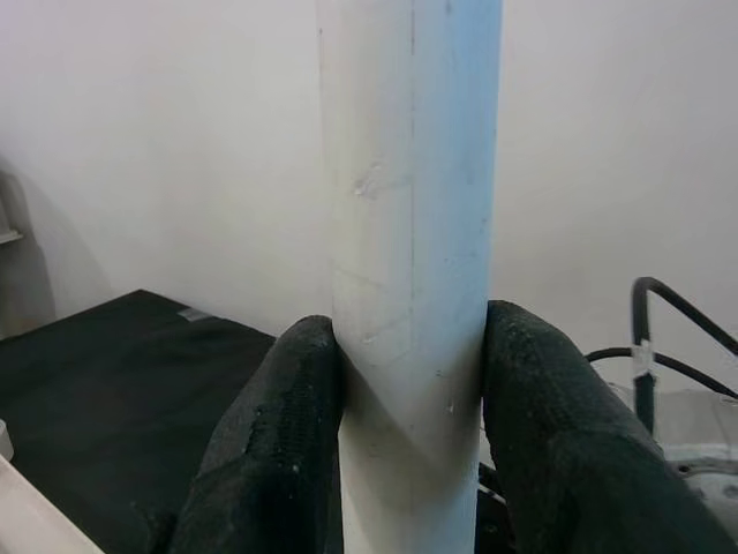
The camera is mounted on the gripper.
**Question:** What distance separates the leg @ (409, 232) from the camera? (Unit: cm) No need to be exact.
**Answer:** 7cm.

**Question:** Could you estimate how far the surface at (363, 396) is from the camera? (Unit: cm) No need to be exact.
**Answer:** 9cm.

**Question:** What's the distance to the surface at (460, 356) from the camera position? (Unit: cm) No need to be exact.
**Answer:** 8cm.

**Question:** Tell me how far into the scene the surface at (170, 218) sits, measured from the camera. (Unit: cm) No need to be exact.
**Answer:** 80cm.

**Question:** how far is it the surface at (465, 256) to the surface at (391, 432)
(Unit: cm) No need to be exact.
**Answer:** 3cm.

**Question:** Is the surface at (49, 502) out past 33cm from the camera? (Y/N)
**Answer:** Y.

